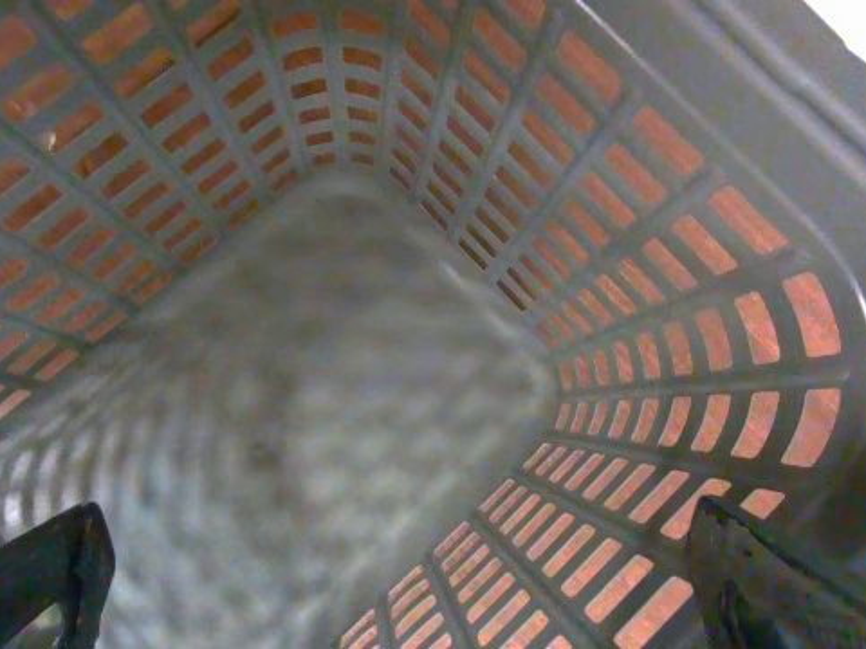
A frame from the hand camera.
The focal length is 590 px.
How far should I advance the hand so its fingertips are level with the grey plastic lattice basket located at (159, 327) in centimetres? Leave out the unit.
Answer: 27.0
How far do the fingertips need to slide left or right to match up with the grey plastic lattice basket located at (159, 327) in centimetres? Leave out the unit. Positive means left.
Answer: 15.9
